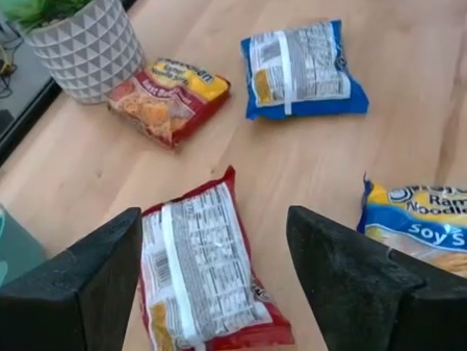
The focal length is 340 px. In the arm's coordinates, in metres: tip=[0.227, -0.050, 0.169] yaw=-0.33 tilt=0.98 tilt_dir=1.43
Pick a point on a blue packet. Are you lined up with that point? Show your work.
Blue packet: at (301, 83)
Where the gripper would land if lowered vertically: (260, 314)
Error right in the image ~ 0.065 m
Error up in the image ~ 0.211 m
Image right, in the arm's axes = (cos(yaw), sin(yaw)) = (cos(-0.33), sin(-0.33)) = (0.946, -0.324)
Image up, in the arm's axes = (-sin(yaw), cos(yaw)) = (0.324, 0.946)
Move = error right * image right + error up * image up = 0.065 * (0.946, -0.324) + 0.211 * (0.324, 0.946) = (0.130, 0.179) m
Goal = tip + move = (0.227, -0.050) + (0.130, 0.179) = (0.357, 0.129) m
Distance to move = sqrt(0.130**2 + 0.179**2) = 0.221 m
Lined up (within 0.02 m)? 0.221 >= 0.02, so no
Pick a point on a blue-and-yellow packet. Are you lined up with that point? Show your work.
Blue-and-yellow packet: at (446, 224)
Where the gripper would land if lowered vertically: (260, 314)
Error right in the image ~ 0.128 m
Error up in the image ~ 0.048 m
Image right, in the arm's axes = (cos(yaw), sin(yaw)) = (cos(-0.33), sin(-0.33)) = (0.946, -0.324)
Image up, in the arm's axes = (-sin(yaw), cos(yaw)) = (0.324, 0.946)
Move = error right * image right + error up * image up = 0.128 * (0.946, -0.324) + 0.048 * (0.324, 0.946) = (0.137, 0.004) m
Goal = tip + move = (0.227, -0.050) + (0.137, 0.004) = (0.364, -0.046) m
Distance to move = sqrt(0.137**2 + 0.004**2) = 0.137 m
Lined up (within 0.02 m)? 0.137 >= 0.02, so no
